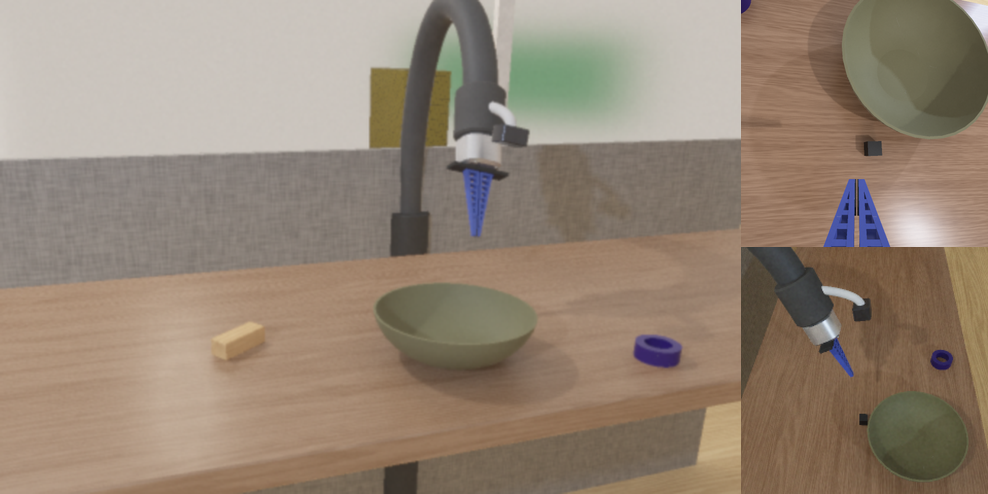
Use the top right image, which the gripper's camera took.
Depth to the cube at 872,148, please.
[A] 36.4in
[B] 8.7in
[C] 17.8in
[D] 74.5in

[B]

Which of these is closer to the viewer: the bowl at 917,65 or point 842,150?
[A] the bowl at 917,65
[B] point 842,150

[B]

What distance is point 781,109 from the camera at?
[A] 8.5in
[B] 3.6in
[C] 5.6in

[A]

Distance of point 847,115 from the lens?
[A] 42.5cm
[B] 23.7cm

[B]

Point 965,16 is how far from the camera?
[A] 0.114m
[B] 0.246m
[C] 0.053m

[B]

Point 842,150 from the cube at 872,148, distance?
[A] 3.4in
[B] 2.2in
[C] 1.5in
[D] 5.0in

[C]

